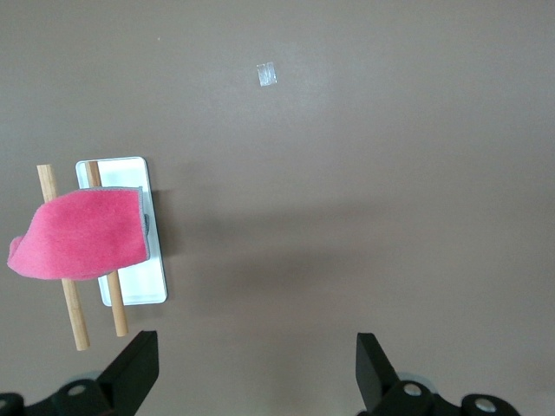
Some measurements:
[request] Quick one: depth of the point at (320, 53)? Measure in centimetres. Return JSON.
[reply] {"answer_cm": 49.0}
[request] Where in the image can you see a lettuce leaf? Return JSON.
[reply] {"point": null}
